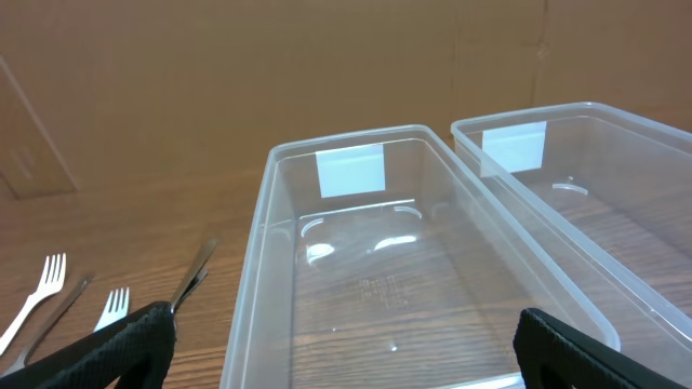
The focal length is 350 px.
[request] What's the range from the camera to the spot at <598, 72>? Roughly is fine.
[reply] About 593 mm.
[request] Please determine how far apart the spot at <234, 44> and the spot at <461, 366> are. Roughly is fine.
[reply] About 509 mm.
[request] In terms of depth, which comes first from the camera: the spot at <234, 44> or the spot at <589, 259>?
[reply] The spot at <589, 259>.
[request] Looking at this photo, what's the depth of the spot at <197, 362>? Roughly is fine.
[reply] About 281 mm.
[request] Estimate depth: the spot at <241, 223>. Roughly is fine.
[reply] About 458 mm.
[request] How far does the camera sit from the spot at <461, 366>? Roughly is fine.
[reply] About 252 mm.
